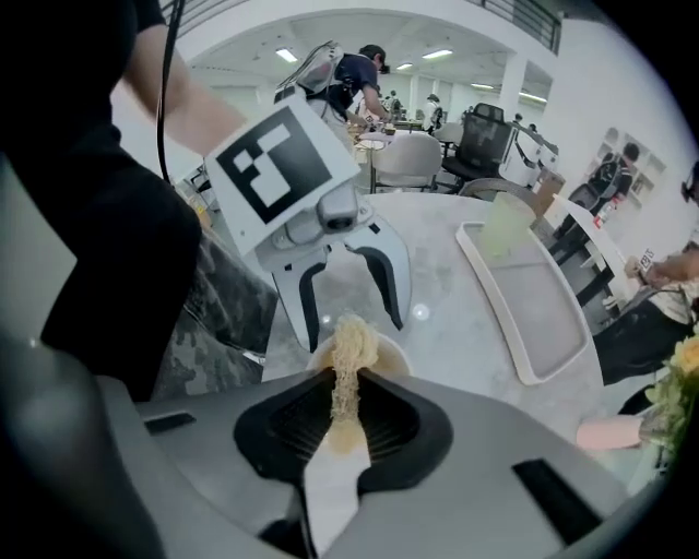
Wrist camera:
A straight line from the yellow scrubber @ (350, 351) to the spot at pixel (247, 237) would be 0.099 m long.
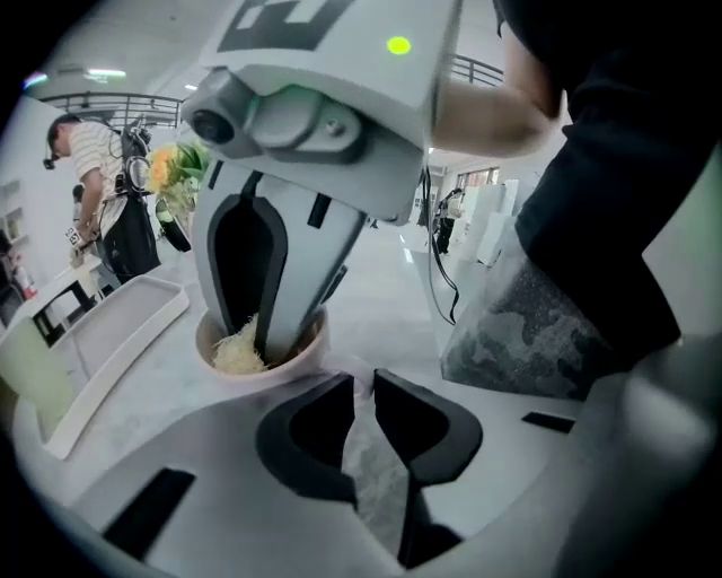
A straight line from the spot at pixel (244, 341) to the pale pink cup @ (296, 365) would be 0.056 m long.
